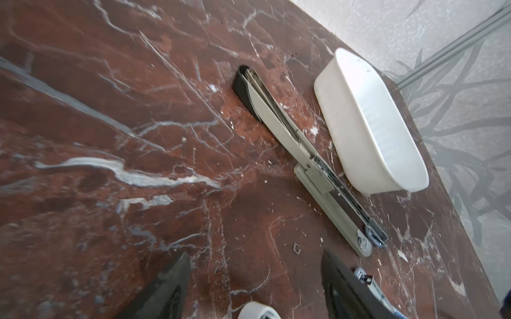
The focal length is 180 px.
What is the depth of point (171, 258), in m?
0.14
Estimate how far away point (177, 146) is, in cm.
17.1
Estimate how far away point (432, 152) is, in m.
0.65
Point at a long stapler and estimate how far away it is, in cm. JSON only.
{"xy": [339, 205], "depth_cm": 23.3}
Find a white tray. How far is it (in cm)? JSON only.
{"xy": [382, 162], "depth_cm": 23.5}
